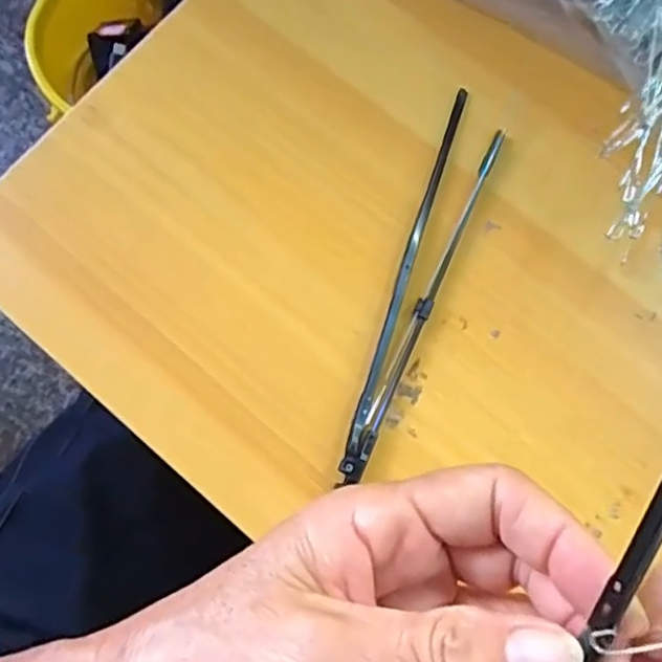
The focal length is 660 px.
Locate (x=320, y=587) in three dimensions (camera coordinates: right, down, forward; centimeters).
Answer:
(-0.3, 6.6, 17.0)

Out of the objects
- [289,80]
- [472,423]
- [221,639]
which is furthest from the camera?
[289,80]

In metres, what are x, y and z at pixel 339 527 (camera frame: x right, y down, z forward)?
(0.002, 0.052, 0.175)

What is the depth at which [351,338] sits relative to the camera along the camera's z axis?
0.283 metres

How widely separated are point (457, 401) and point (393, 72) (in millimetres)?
155

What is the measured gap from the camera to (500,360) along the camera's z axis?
280 mm

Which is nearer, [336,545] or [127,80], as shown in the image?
[336,545]

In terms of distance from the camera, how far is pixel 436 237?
11.37 inches

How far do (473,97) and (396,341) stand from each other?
0.122 metres

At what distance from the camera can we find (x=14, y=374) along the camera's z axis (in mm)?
808

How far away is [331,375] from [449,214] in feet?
0.291

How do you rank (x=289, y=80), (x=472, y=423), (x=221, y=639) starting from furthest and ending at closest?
(x=289, y=80), (x=472, y=423), (x=221, y=639)

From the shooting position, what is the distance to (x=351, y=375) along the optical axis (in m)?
0.279

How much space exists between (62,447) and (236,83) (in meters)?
0.211

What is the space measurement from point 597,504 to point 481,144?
164mm

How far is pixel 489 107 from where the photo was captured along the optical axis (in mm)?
304

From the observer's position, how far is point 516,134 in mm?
300

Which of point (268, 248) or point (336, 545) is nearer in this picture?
point (336, 545)

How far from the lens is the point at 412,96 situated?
12.03 inches

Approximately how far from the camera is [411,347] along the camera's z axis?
0.914 feet

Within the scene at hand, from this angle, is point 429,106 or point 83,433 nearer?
point 429,106

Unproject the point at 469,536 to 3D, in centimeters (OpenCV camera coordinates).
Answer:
(3.7, 5.4, 17.4)

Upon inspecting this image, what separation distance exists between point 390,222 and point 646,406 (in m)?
0.134
